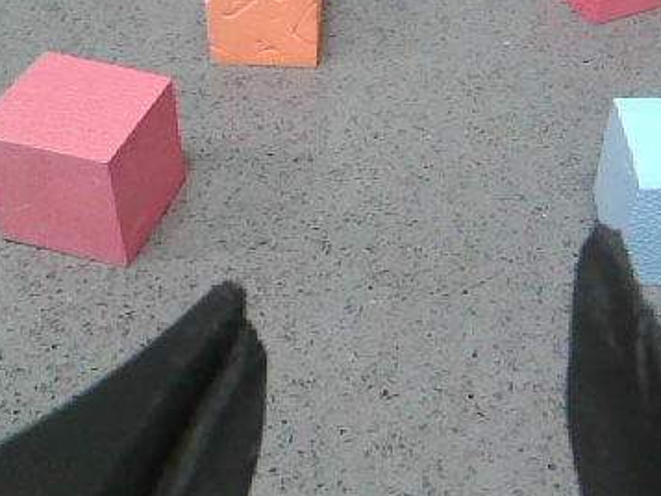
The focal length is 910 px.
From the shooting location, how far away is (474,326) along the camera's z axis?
38.0cm

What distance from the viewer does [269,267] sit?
406mm

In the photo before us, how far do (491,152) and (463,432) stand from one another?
0.536 ft

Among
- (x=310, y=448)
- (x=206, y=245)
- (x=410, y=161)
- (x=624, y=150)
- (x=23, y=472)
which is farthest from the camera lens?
(x=410, y=161)

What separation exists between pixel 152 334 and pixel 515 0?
0.322 meters

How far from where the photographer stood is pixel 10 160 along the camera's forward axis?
0.378m

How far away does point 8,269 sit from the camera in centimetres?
40.9

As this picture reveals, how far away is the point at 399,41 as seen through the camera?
52.8cm

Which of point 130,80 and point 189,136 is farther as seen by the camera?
point 189,136

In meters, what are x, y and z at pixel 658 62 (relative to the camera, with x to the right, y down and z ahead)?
(0.192, -0.109, 0.511)

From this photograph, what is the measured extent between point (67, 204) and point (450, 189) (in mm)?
173

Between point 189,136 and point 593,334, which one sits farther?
point 189,136

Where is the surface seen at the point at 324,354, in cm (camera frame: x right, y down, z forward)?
(-0.2, 4.2, 37.3)

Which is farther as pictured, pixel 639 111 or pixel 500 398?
pixel 639 111

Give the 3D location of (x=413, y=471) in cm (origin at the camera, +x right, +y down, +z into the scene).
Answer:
(3.0, 8.0, 33.7)

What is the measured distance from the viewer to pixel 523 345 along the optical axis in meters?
0.374

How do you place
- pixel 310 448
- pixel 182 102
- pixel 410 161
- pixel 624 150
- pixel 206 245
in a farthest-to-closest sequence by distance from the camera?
1. pixel 182 102
2. pixel 410 161
3. pixel 206 245
4. pixel 624 150
5. pixel 310 448

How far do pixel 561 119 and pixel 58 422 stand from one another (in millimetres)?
424

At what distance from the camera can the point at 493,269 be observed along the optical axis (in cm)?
40.2

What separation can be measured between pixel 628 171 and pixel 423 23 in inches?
8.39

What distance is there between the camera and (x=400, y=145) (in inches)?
18.19

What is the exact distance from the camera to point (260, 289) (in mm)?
397

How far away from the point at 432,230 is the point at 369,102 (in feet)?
0.332
